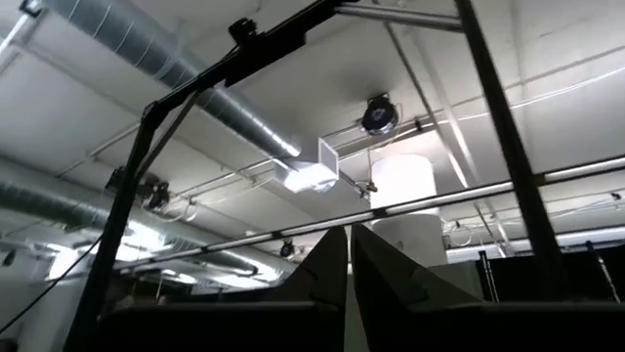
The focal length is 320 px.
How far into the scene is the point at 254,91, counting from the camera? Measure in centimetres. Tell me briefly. I'd estimate 247 cm.
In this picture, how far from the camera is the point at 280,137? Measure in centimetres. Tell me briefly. About 266 cm from the camera.
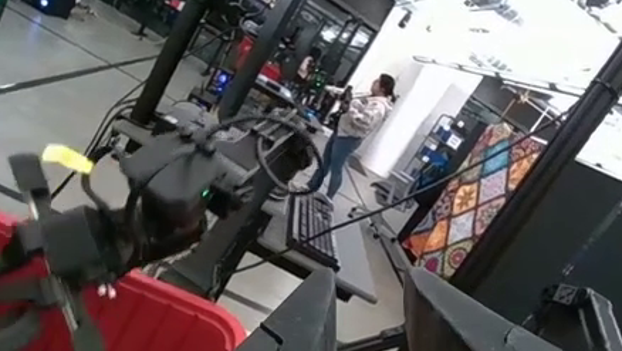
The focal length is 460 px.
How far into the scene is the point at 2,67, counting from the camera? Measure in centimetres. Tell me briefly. I'd estimate 371 cm.
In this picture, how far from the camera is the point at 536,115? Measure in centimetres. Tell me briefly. About 477 cm from the camera.
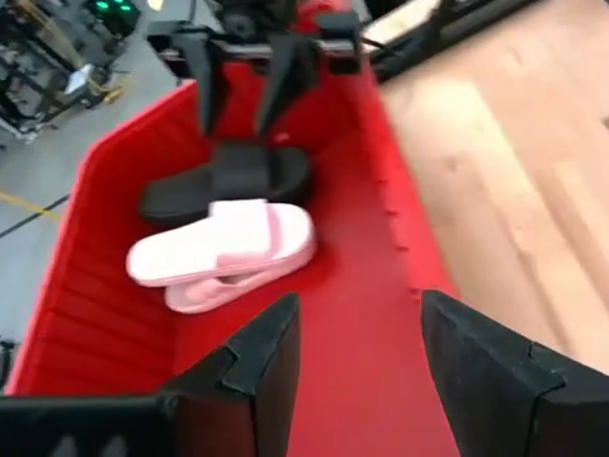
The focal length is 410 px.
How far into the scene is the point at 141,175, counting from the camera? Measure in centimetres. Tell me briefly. I'd estimate 64 cm.
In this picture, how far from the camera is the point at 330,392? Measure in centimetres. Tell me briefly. About 44 cm from the camera.
